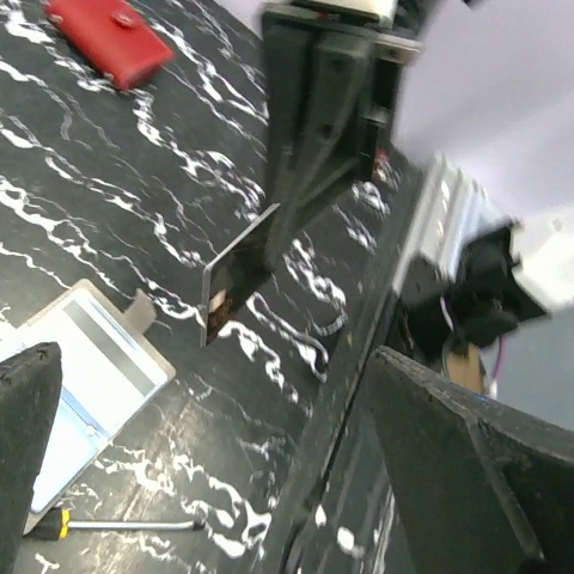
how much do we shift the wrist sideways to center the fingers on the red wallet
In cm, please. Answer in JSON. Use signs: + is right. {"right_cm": -10.5}
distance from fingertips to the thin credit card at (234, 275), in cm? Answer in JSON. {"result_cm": 11.4}
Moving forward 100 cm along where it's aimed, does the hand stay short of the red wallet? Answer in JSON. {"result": false}
